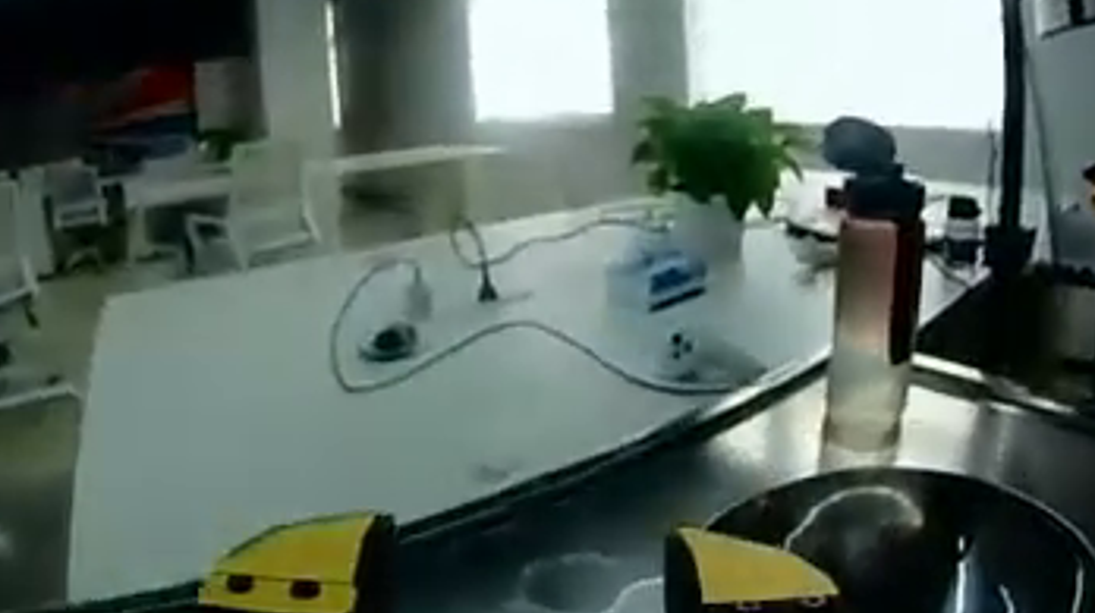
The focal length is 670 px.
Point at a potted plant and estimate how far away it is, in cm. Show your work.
Location: (712, 152)
Endpoints: (667, 191), (783, 133)
Size in pixels = √((783 - 667)² + (191 - 133)²) = 130 px
True size ≈ 26.2 cm
Distance = focal length × true size / size in pixels = 670 × 26.2 / 130 = 135.0 cm
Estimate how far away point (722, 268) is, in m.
1.21
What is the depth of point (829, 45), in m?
2.87
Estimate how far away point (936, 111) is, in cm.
246.8
